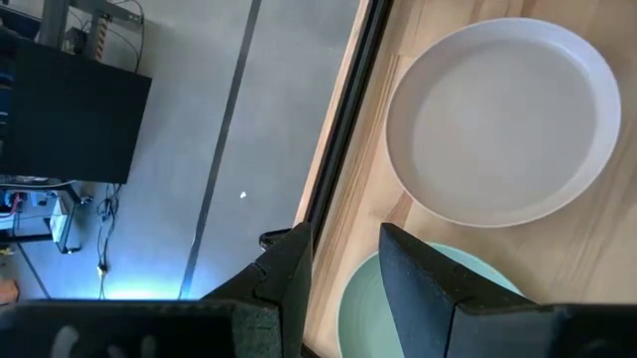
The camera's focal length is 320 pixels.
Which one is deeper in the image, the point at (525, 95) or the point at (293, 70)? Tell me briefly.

the point at (293, 70)

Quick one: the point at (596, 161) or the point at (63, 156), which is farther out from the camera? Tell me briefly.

The point at (63, 156) is deeper.

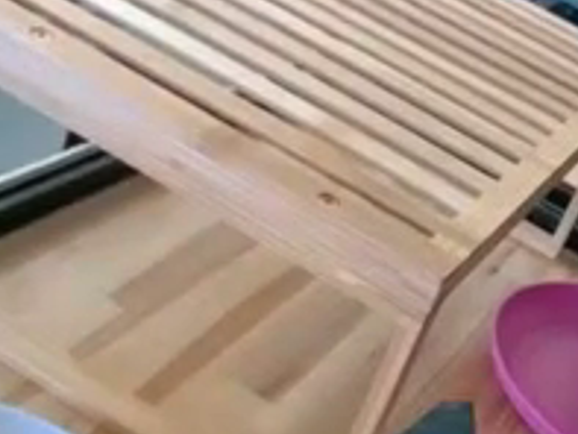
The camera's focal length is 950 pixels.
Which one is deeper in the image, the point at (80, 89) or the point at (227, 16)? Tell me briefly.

the point at (227, 16)

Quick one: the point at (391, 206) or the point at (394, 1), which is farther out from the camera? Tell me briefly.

The point at (394, 1) is deeper.

